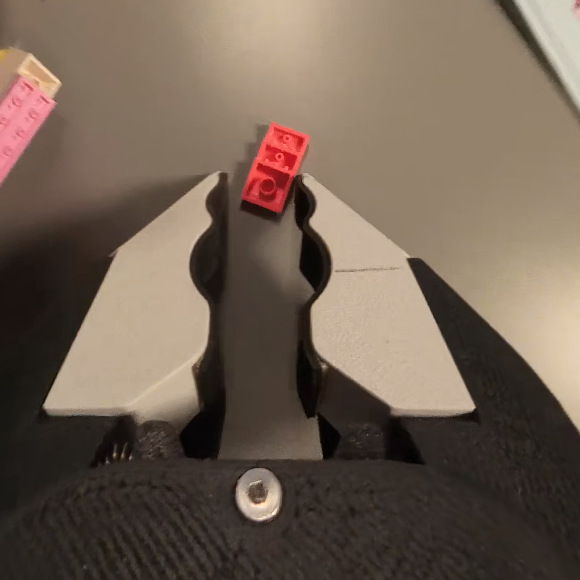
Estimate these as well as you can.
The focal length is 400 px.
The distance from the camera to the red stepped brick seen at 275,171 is 15cm.
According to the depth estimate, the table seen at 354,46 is 16cm from the camera.
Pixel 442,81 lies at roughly 16cm from the camera.
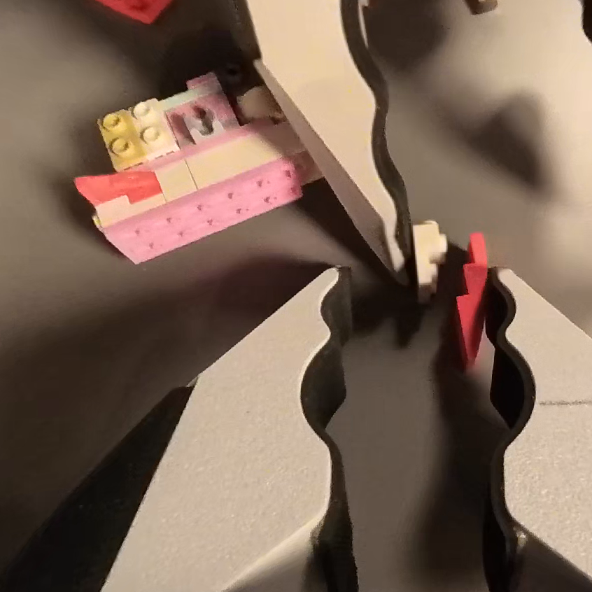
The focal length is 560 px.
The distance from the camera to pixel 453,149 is 16cm.
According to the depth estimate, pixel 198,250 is 17cm from the camera.
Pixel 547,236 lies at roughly 15cm from the camera.
